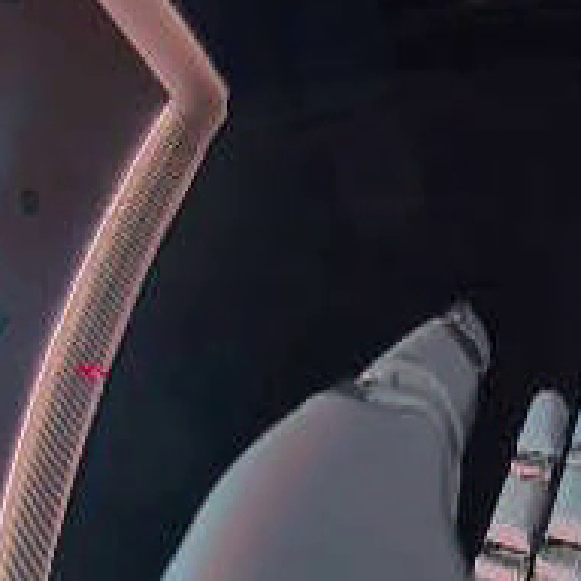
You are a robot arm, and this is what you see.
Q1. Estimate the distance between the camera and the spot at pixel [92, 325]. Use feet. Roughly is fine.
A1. 4

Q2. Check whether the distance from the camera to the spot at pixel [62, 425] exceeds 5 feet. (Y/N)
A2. N.

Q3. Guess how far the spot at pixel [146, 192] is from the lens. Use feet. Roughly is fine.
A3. 5

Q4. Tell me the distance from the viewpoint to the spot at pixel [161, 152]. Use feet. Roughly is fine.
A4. 5

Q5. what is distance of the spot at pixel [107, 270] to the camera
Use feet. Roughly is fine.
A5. 4

